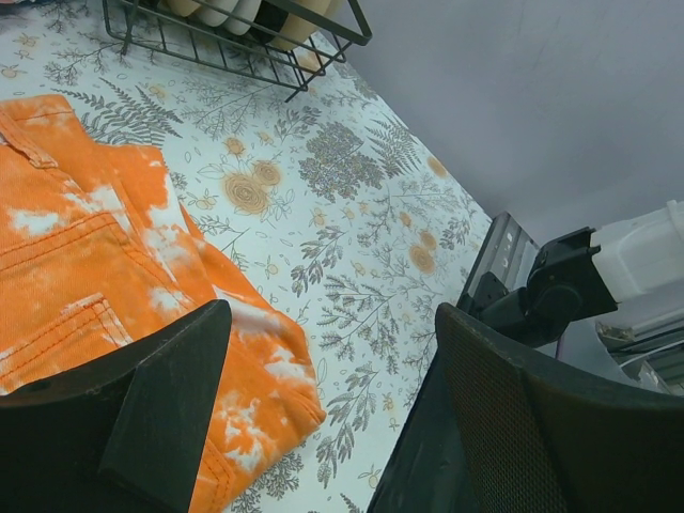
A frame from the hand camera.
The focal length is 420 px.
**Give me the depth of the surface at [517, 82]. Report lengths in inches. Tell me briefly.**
The camera is separated from the surface at [517, 82] by 23 inches.

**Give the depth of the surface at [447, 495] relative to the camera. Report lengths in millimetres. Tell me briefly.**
From the viewpoint of this photo, the surface at [447, 495] is 333 millimetres away.

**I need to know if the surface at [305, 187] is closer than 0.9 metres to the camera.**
Yes.

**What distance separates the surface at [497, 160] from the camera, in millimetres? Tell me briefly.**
Relative to the camera, the surface at [497, 160] sits at a depth of 658 millimetres.

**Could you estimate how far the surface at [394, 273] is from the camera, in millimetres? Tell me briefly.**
The camera is separated from the surface at [394, 273] by 441 millimetres.

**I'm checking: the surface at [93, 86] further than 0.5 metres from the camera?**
No.

